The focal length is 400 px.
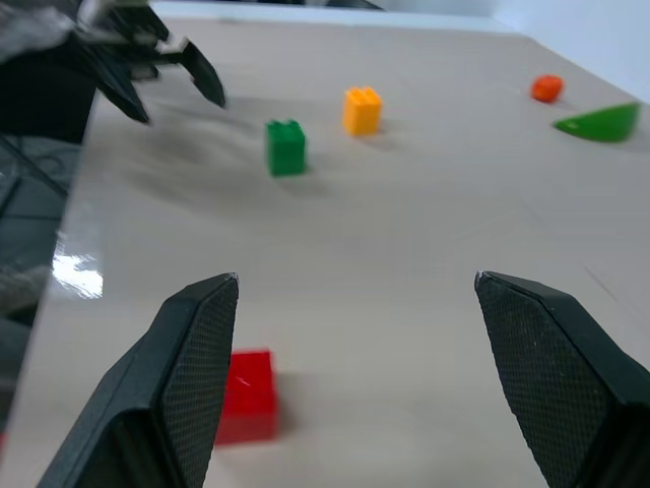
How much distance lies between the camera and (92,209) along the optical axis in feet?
0.99

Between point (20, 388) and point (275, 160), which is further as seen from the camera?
point (275, 160)

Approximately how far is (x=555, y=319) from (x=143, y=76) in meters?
0.41

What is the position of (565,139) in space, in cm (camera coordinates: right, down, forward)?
(29.6, -12.5, 49.2)

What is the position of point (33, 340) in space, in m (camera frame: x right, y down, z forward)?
(-0.160, 0.054, 0.219)

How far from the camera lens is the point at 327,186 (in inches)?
14.08

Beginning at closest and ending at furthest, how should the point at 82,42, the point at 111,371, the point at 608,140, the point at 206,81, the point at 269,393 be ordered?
the point at 111,371 < the point at 269,393 < the point at 82,42 < the point at 206,81 < the point at 608,140

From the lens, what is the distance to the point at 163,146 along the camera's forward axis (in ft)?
1.22

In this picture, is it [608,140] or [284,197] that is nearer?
[284,197]

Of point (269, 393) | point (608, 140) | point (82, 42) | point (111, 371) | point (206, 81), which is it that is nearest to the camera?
point (111, 371)

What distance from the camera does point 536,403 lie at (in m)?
0.07

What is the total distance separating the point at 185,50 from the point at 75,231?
0.677 ft

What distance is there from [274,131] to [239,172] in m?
0.05

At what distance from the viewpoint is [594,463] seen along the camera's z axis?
0.06 metres

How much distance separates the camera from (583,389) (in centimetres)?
6.3

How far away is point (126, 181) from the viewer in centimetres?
32.9

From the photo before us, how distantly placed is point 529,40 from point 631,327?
766 millimetres

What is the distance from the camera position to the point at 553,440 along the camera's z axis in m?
0.07

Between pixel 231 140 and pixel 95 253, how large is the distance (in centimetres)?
17.4

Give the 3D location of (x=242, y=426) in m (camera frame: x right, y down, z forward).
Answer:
(-0.035, 0.080, 0.173)

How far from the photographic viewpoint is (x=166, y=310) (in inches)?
2.93

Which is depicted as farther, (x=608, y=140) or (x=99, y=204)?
(x=608, y=140)
